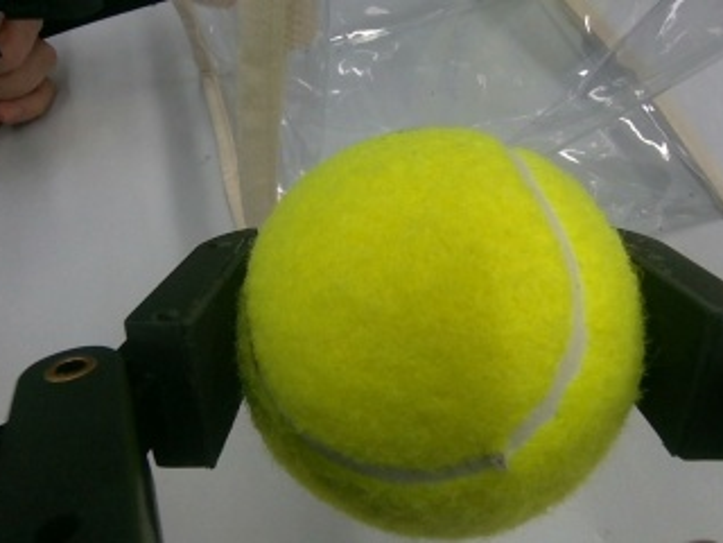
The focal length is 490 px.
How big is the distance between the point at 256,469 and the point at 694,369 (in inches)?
7.45

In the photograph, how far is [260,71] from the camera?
11.0 centimetres

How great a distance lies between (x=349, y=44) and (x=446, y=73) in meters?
0.071

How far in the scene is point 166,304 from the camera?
3.01 inches

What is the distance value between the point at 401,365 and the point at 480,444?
0.047 ft

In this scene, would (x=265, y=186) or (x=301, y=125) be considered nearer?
(x=265, y=186)

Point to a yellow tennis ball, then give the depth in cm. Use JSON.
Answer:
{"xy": [443, 329], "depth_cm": 6.5}

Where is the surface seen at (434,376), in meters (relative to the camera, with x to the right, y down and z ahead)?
(0.010, 0.014, 0.064)

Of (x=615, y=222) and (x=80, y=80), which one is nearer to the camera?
(x=615, y=222)

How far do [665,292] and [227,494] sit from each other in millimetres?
197

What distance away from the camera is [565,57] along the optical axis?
0.300 meters

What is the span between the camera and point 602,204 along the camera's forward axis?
255 mm

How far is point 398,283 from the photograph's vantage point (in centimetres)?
6.7

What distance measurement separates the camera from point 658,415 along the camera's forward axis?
0.265ft

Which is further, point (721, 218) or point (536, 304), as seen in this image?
point (721, 218)

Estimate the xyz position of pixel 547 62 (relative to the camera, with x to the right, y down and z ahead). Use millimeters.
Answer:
(117, -131, 301)

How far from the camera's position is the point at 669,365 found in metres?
0.078

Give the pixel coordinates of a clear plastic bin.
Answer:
[443, 78]

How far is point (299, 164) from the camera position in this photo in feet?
0.951
